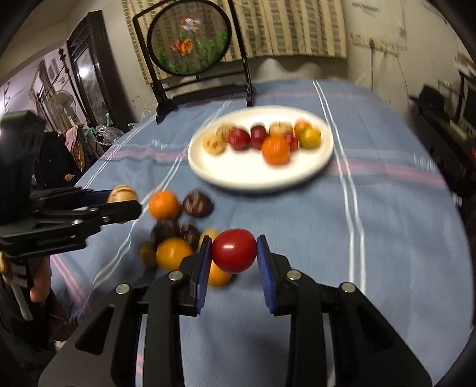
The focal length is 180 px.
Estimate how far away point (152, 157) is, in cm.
38.7
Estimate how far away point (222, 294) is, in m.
0.167
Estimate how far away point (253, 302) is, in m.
0.155
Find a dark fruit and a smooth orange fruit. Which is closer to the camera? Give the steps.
Dark fruit: at (238, 139), depth ≈ 30.3 cm
Smooth orange fruit: at (172, 250), depth ≈ 17.8 cm
Depths: 17.8 < 30.3
Answer: smooth orange fruit
